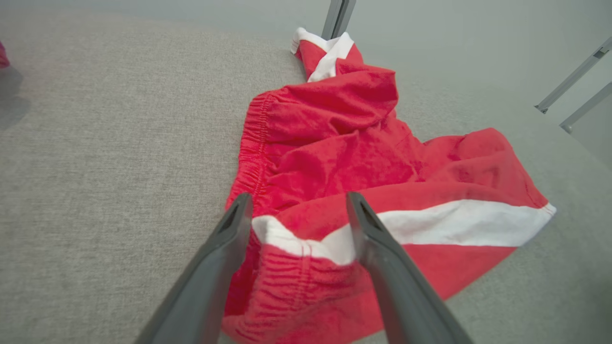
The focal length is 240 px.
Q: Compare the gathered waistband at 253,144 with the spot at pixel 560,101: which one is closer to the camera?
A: The gathered waistband at 253,144
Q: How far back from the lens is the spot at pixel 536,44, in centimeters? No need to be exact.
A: 76 cm
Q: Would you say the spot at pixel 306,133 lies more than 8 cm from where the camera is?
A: Yes
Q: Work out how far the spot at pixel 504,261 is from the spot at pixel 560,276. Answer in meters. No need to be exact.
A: 0.07 m
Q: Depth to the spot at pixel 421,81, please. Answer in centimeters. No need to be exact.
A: 36 cm
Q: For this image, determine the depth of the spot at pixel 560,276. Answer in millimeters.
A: 190 mm
